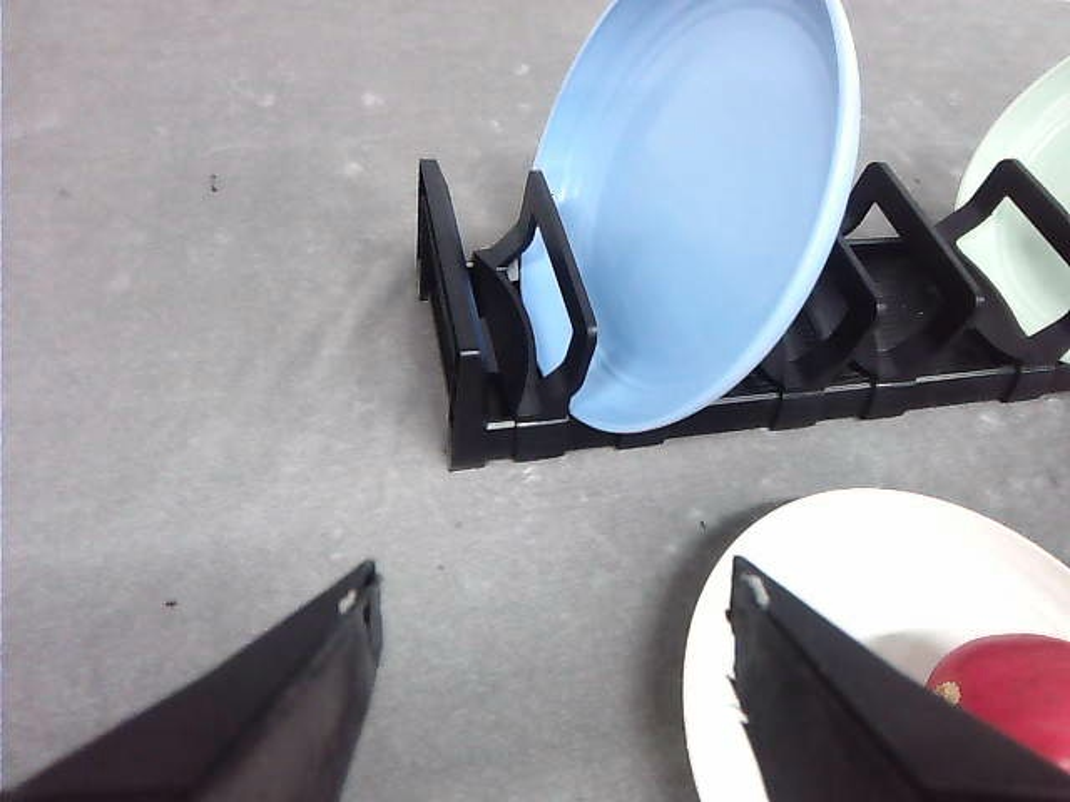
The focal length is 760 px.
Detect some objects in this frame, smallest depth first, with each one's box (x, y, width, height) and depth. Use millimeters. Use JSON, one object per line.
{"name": "red apple", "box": [926, 635, 144, 137], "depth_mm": 243}
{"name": "light blue plate", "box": [522, 0, 339, 433], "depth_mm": 321}
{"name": "white plate", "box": [684, 490, 386, 312], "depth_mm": 333}
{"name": "black dish rack", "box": [416, 160, 654, 310], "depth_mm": 414}
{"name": "pale green plate", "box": [956, 58, 114, 278], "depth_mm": 434}

